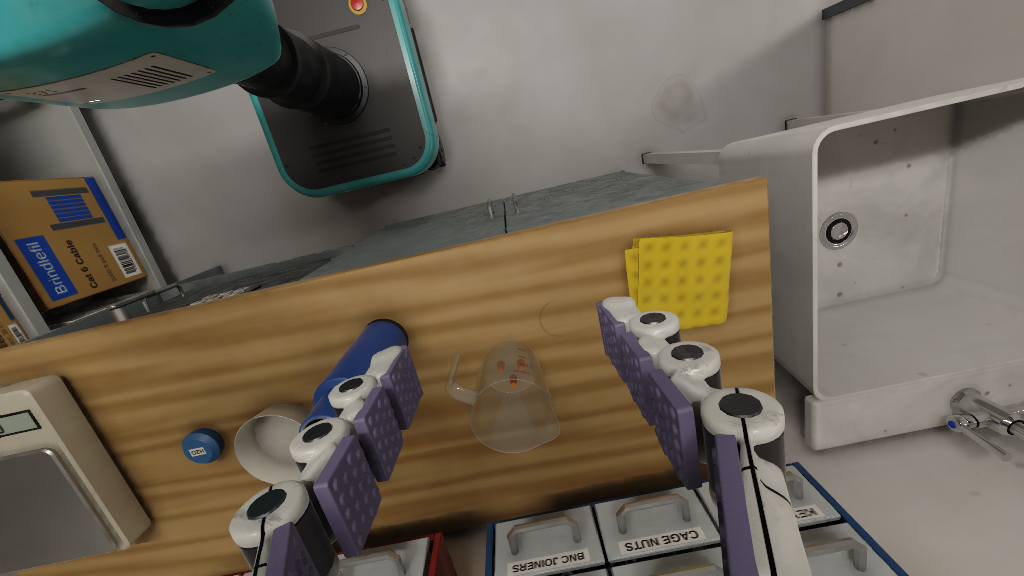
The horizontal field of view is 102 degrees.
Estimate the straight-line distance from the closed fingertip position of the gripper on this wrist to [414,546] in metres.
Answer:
0.543

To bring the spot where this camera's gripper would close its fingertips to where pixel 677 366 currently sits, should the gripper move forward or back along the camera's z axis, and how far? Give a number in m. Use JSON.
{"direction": "back", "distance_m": 0.045}

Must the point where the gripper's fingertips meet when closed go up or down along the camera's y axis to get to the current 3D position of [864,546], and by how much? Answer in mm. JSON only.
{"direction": "down", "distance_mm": 227}

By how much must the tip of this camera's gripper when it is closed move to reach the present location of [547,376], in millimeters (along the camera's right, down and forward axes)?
(63, 125, 574)

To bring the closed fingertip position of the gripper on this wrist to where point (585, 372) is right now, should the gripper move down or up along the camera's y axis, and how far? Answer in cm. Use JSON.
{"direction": "down", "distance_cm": 11.8}

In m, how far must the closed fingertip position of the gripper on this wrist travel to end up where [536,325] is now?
0.547

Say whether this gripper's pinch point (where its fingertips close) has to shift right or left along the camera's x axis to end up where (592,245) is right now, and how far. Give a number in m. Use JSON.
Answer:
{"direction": "right", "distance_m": 0.128}

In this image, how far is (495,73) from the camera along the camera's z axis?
137.0 cm

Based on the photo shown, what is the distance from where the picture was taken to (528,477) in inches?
30.87

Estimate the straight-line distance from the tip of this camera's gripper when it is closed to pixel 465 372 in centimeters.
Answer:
58.5

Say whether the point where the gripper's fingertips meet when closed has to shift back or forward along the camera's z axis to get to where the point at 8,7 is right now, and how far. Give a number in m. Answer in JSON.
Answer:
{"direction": "forward", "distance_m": 0.202}

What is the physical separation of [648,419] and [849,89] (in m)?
1.710

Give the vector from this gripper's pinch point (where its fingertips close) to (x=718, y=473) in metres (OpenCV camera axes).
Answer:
(0.037, 0.004, -0.076)

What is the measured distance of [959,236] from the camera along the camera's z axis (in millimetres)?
972

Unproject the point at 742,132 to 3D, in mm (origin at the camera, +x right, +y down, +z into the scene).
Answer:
(799, -539, 1445)

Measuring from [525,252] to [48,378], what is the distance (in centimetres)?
80.0

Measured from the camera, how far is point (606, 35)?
134.5cm

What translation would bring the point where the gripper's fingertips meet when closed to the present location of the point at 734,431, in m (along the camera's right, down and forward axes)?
(0.043, -0.001, -0.069)

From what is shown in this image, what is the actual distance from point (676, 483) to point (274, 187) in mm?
1511

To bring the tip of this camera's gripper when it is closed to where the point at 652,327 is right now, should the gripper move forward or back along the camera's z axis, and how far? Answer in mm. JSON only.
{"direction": "back", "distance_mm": 23}
